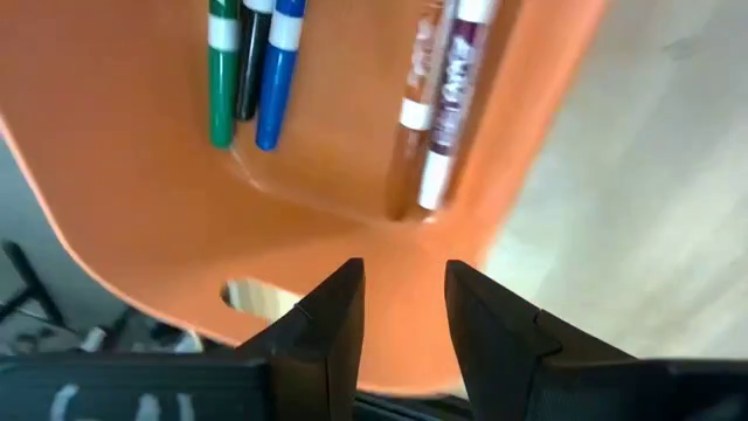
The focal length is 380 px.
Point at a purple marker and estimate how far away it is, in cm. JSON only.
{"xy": [465, 52], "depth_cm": 12.4}
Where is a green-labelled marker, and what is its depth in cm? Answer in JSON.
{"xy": [216, 42], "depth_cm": 14.1}
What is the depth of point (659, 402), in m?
0.038
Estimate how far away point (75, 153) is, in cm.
11.9
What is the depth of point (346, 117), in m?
0.156
